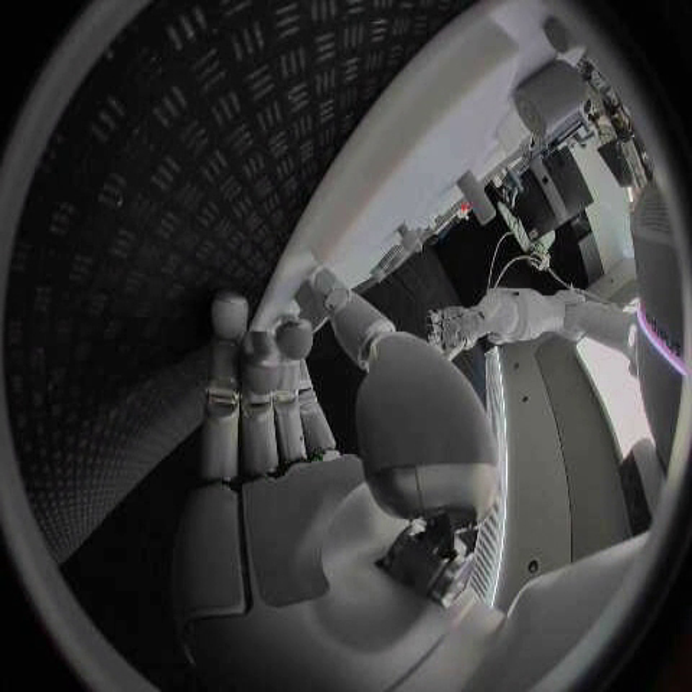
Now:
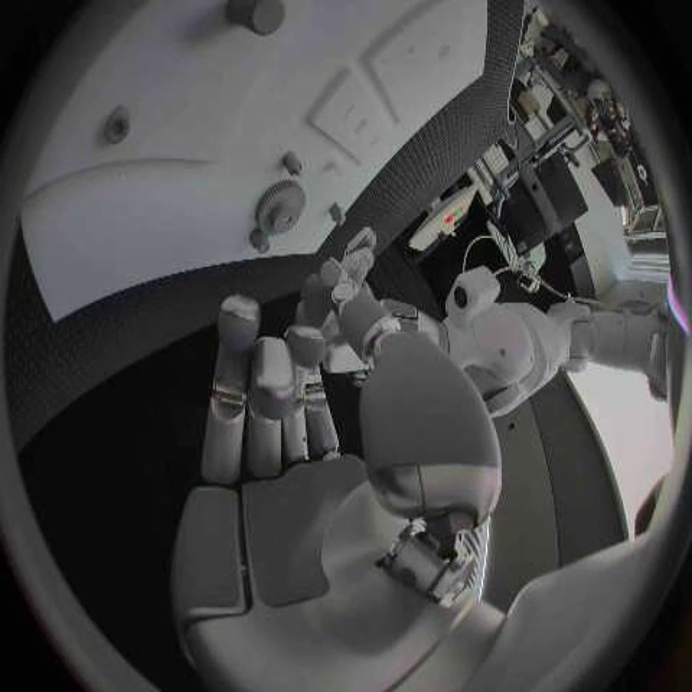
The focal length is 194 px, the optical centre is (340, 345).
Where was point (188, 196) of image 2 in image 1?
[368, 259]
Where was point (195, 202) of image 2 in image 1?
[368, 262]
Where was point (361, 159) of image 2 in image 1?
[442, 215]
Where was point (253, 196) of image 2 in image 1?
[388, 251]
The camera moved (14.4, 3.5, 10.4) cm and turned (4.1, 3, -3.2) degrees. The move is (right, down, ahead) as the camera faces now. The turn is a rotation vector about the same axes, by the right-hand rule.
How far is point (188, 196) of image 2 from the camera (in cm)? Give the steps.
Match in image 1: (368, 259)
Lens distortion: too large to triangulate
Depth ≈ 10.8 cm
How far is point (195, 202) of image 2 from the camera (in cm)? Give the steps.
Match in image 1: (368, 262)
Lens distortion: too large to triangulate
Depth ≈ 11.7 cm
